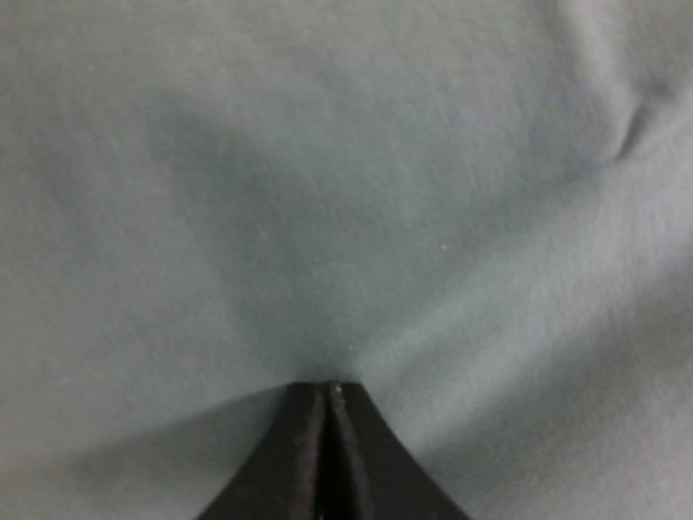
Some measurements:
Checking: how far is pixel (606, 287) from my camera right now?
11.4cm
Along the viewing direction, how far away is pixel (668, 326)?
11.9cm
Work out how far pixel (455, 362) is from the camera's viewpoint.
11.3cm
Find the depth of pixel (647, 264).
11.4cm
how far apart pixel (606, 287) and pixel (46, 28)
9.5cm
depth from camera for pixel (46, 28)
8.6cm
